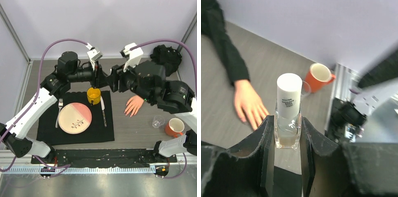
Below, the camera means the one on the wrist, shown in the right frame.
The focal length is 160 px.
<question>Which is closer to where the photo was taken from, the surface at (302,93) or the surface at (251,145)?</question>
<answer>The surface at (251,145).</answer>
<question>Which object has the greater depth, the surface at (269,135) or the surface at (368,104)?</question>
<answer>The surface at (368,104).</answer>
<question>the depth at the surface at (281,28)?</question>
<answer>About 695 millimeters.</answer>
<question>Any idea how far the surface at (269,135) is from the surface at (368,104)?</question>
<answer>About 441 millimeters.</answer>
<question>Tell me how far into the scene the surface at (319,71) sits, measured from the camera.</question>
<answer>About 620 millimeters.</answer>
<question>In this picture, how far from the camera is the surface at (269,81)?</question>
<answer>About 620 millimeters.</answer>
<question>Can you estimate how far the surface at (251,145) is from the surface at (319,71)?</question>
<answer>About 565 millimeters.</answer>
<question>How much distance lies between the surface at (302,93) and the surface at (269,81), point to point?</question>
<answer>About 140 millimeters.</answer>
